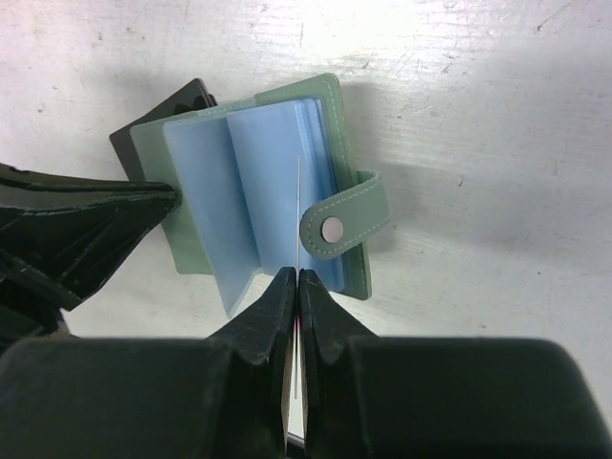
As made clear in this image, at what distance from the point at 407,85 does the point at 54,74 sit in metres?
0.234

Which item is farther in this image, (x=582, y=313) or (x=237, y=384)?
(x=582, y=313)

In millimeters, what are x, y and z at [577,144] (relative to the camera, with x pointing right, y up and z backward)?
(115, 35, -157)

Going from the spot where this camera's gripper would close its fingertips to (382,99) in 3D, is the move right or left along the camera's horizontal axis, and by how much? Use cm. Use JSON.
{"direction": "right", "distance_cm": 4.1}

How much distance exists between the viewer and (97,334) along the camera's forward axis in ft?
1.135

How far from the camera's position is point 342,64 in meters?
0.181

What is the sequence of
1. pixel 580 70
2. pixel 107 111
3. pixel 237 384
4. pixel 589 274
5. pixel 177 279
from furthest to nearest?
1. pixel 177 279
2. pixel 107 111
3. pixel 589 274
4. pixel 580 70
5. pixel 237 384

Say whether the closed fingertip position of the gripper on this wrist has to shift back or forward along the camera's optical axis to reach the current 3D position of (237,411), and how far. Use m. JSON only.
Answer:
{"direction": "back", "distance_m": 0.103}

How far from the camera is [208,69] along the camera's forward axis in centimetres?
20.8

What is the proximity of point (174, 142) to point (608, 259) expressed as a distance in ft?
0.664

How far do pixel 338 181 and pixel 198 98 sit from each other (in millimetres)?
105

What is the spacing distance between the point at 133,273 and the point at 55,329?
0.109m

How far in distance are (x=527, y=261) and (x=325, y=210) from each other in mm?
113

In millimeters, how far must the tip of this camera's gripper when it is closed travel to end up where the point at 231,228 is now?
65

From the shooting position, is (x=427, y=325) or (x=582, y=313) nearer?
(x=582, y=313)

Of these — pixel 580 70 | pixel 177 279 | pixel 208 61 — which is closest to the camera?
pixel 580 70

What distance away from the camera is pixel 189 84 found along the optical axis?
216 millimetres

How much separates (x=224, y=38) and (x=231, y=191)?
82 millimetres

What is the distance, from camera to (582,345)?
18.5 centimetres

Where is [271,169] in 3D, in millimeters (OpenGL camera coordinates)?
(-15, 27, -177)

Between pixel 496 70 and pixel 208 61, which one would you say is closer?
pixel 496 70

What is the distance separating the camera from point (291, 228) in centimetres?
18.7

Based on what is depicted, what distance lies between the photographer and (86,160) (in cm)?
27.0

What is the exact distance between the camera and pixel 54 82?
255 mm

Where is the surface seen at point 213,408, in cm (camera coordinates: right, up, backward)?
(-0.8, -1.6, -3.3)

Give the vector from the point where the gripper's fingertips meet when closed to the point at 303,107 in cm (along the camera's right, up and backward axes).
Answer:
(0.3, 6.9, -0.6)

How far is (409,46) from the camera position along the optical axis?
0.168 meters
